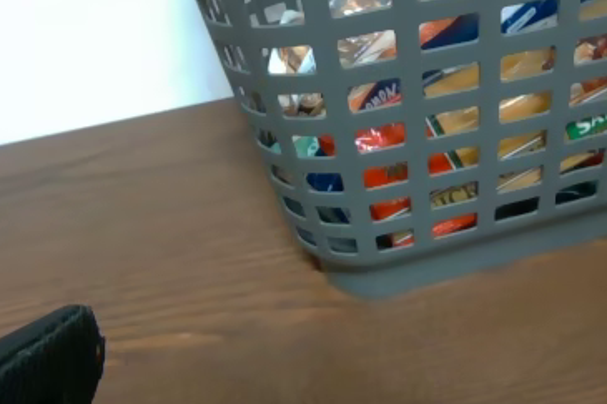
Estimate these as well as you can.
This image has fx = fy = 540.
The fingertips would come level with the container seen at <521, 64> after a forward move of 174 mm.
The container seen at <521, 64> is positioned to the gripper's right.
